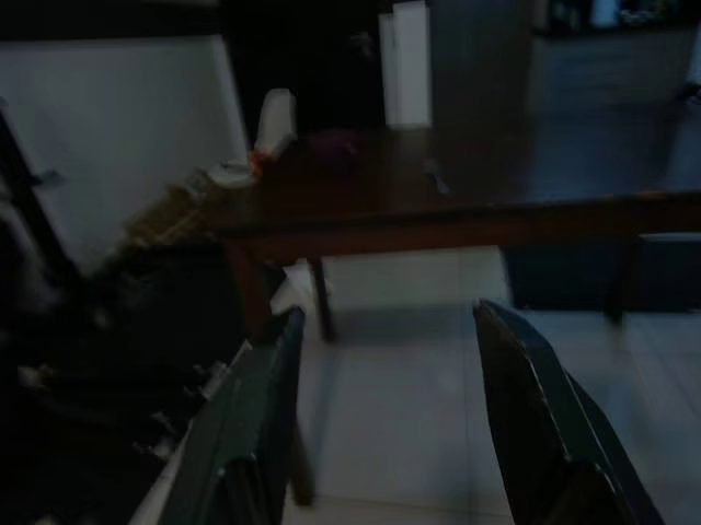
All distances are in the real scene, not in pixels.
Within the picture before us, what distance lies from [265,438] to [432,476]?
929 millimetres

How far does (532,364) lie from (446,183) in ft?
2.02

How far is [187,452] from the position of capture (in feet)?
0.23

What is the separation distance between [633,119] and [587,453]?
1.05 meters

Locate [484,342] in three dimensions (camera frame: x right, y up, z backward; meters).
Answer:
(0.028, -0.017, -0.100)

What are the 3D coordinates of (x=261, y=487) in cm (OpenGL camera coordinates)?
(-1.5, -3.4, -6.9)

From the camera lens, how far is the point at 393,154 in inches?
33.73

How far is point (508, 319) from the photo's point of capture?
0.09m

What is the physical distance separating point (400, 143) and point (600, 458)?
0.89 meters

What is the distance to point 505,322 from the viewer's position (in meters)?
0.09

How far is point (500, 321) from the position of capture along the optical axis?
0.09 metres

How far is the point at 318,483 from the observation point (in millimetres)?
902

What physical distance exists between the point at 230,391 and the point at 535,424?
53mm

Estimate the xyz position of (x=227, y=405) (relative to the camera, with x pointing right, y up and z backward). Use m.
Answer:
(-0.022, -0.024, -0.076)

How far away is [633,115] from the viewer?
3.050 feet

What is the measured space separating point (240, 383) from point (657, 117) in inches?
42.59

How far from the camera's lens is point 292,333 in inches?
3.81

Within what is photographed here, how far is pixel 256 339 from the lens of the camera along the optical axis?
0.09 meters
